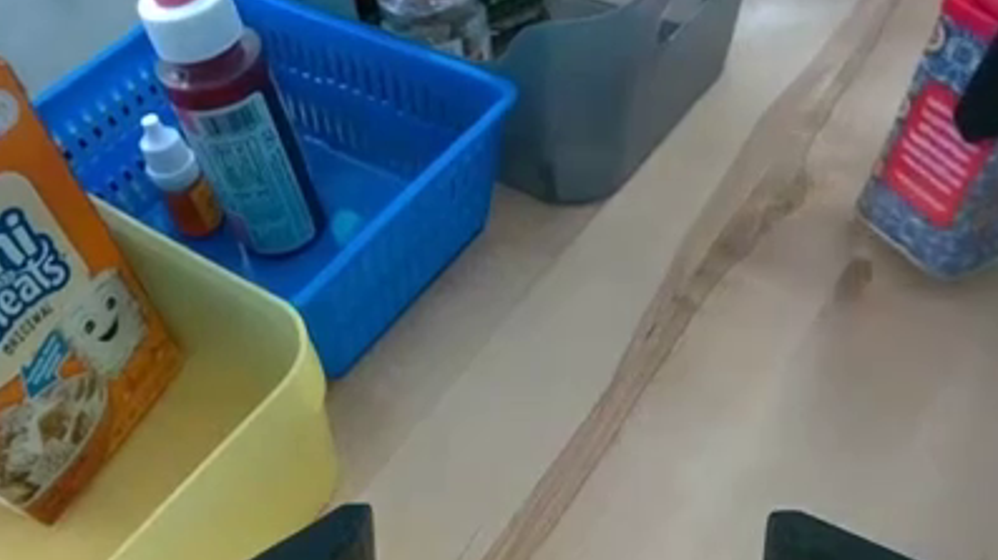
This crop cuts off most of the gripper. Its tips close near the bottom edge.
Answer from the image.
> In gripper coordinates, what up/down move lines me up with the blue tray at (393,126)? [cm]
Up by 4.7 cm
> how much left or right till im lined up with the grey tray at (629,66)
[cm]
Right by 3.3 cm
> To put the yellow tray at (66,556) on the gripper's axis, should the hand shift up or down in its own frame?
Down
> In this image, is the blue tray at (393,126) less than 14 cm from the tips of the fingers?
No
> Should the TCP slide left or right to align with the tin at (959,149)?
Right
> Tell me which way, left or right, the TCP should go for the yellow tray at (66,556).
Left
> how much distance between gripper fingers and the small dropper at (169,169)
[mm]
About 245 mm
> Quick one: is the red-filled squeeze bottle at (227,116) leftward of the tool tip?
Yes
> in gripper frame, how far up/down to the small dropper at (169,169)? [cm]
Up by 3.3 cm
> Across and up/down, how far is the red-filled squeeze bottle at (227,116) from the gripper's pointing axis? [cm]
Left by 9.6 cm, then up by 5.2 cm
